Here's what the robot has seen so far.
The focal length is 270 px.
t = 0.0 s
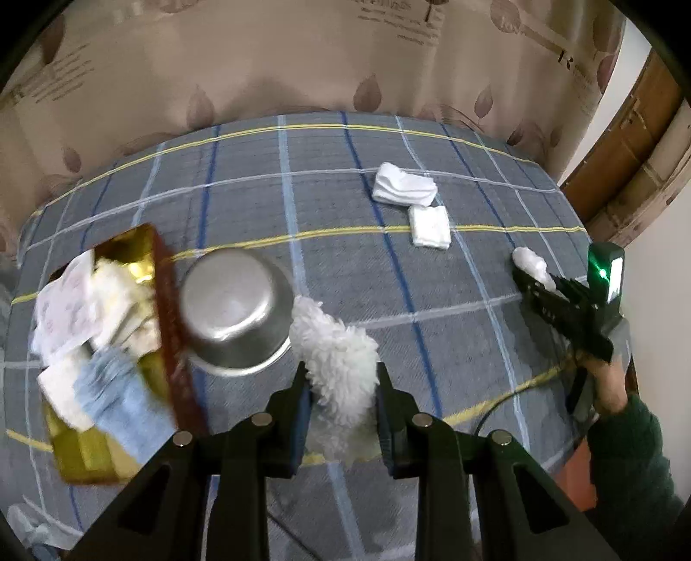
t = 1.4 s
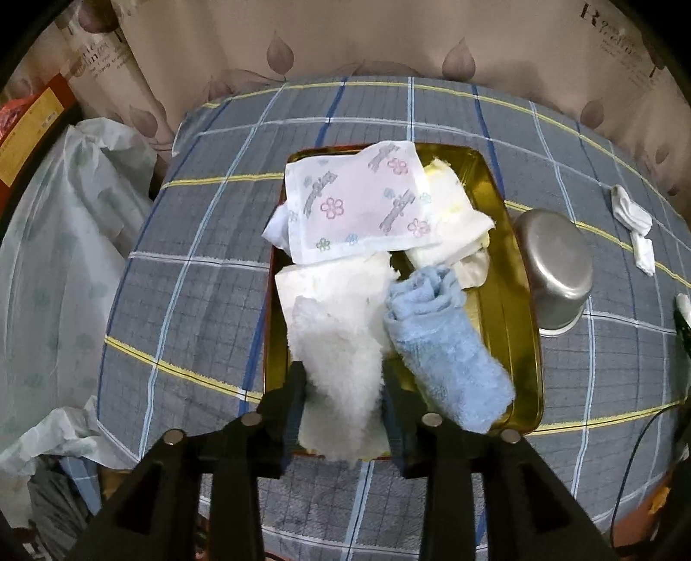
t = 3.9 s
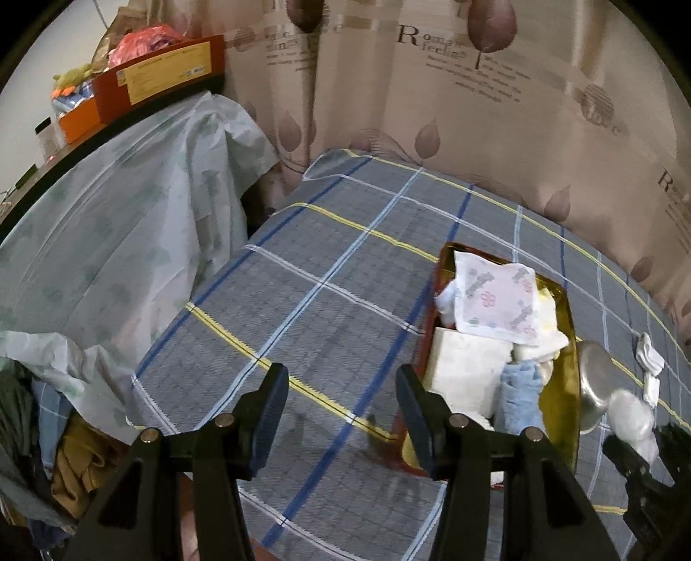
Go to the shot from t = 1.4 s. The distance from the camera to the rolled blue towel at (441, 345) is 14 centimetres.
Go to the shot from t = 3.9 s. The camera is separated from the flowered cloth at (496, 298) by 20 centimetres.
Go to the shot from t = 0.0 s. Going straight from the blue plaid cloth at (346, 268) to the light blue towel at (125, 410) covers 25 centimetres.
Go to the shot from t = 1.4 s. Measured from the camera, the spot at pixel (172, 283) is 23 centimetres away.
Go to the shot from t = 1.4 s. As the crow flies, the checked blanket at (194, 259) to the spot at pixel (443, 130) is 32 centimetres.
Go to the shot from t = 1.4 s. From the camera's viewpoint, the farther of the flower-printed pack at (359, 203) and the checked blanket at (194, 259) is the checked blanket.
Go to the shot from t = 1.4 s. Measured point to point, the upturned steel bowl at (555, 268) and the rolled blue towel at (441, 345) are 12 centimetres apart.
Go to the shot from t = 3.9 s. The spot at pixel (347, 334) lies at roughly 26 centimetres from the camera.
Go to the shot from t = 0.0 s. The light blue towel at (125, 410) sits 15 centimetres from the camera.
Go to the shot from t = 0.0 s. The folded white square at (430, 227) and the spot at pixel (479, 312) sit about 12 centimetres from each other.
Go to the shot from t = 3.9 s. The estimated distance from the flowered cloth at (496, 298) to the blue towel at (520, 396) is 9 centimetres.
